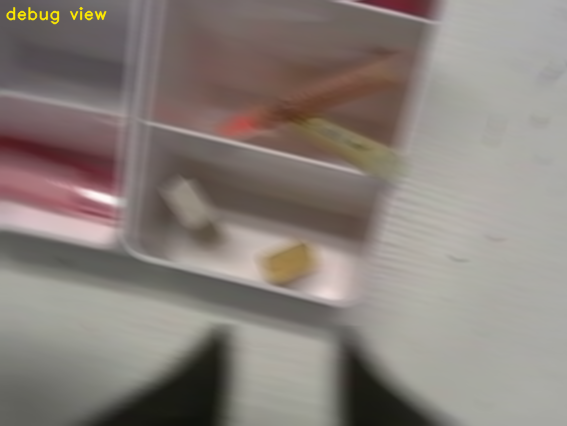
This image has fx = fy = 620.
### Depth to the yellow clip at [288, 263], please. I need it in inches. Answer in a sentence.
The depth is 10.8 inches.

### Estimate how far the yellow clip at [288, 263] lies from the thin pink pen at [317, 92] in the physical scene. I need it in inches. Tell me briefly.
Around 2.9 inches.

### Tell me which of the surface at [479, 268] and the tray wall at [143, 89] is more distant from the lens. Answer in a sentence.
The surface at [479, 268], it's more distant.

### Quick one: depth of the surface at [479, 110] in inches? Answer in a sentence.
The depth is 12.7 inches.

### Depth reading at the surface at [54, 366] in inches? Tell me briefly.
12.0 inches, roughly.

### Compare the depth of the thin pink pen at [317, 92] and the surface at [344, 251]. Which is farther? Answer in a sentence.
The surface at [344, 251] lies farther out.

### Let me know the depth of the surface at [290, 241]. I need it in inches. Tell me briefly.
Maybe 12.2 inches.

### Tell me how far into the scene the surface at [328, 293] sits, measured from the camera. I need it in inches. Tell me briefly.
12.0 inches from the camera.

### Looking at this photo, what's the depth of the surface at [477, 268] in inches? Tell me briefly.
Roughly 12.2 inches from the viewpoint.

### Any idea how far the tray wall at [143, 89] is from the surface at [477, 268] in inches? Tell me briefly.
About 7.2 inches, straight-line.

